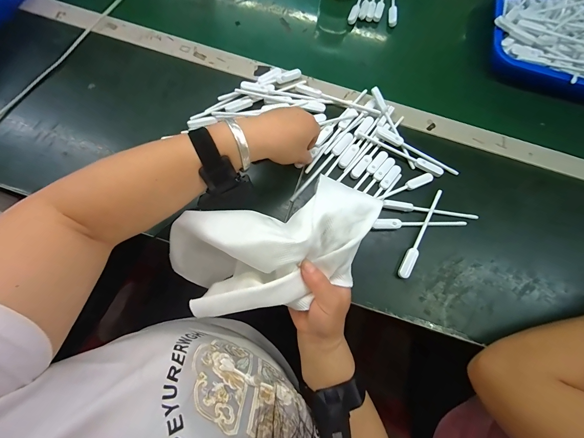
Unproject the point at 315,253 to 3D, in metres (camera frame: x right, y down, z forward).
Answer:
(0.028, 0.040, 0.316)

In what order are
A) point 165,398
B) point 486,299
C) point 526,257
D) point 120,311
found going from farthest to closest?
point 120,311 > point 526,257 > point 486,299 > point 165,398

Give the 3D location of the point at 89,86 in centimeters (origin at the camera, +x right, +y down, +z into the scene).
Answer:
(-32.6, -21.2, 43.5)

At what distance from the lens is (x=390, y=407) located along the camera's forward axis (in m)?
0.645

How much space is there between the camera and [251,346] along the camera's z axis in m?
0.370

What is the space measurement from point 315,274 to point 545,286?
343 mm

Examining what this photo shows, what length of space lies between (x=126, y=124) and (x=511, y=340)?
61.9 cm

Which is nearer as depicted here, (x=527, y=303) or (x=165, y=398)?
(x=165, y=398)

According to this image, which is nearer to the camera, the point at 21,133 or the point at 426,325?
the point at 426,325

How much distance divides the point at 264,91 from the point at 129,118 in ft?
0.726

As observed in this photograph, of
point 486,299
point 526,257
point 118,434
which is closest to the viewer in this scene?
point 118,434

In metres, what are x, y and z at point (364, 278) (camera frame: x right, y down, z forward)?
(0.100, 0.081, 0.371)

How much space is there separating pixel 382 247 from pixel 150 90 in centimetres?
44.3

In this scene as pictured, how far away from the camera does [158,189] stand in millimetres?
271

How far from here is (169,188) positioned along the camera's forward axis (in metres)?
0.278

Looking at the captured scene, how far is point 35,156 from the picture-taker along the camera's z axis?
39.1 cm

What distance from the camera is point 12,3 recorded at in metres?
0.458

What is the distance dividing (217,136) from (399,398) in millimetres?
705

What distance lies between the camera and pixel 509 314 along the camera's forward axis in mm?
374

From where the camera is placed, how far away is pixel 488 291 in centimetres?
37.6

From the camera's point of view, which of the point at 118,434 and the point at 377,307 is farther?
the point at 377,307

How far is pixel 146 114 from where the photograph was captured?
1.434ft

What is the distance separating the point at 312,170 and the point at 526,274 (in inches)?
13.56
